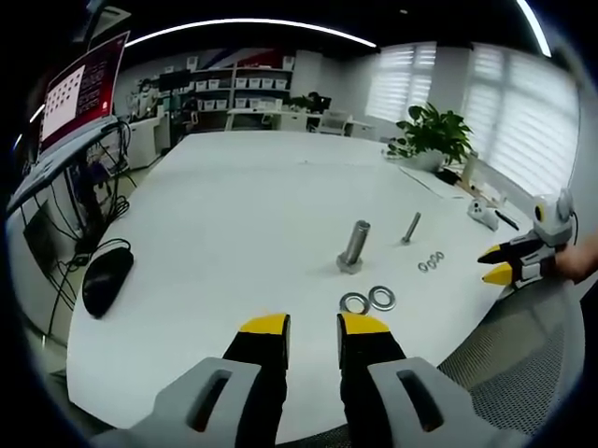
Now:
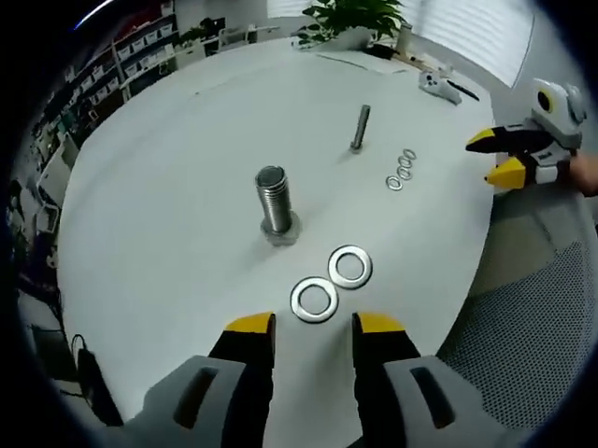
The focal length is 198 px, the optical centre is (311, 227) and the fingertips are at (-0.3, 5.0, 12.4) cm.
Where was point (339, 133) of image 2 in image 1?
[396, 227]
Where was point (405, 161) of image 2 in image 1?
[435, 258]
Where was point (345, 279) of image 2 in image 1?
[377, 303]
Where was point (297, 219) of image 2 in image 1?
[361, 262]
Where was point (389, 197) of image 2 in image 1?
[418, 273]
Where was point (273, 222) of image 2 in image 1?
[350, 253]
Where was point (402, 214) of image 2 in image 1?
[422, 285]
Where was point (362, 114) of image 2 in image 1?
[414, 218]
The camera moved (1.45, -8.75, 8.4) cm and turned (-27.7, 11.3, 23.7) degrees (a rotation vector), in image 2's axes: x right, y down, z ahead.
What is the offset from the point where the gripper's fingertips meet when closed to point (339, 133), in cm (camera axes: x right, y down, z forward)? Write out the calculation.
Same point in image 1: (396, 227)
Lens distortion: too large to triangulate
Estimated depth ≈ 23.5 cm
Right of the camera ≈ 3.7 cm
Down from the camera ≈ -12.2 cm
Offset = (right, down, depth) − fingertips = (3.7, -12.2, 23.5) − (-0.3, 5.0, 12.4) = (4.0, -17.2, 11.1) cm
If I closed now, would that point be between the fingertips? no
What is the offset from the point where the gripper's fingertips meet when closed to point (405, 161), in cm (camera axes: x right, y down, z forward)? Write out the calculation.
Same point in image 1: (435, 258)
Lens distortion: too large to triangulate
Estimated depth ≈ 21.5 cm
Right of the camera ≈ 11.6 cm
Down from the camera ≈ -8.0 cm
Offset = (right, down, depth) − fingertips = (11.6, -8.0, 21.5) − (-0.3, 5.0, 12.4) = (11.9, -13.0, 9.1) cm
If I closed now, would that point be between the fingertips? no
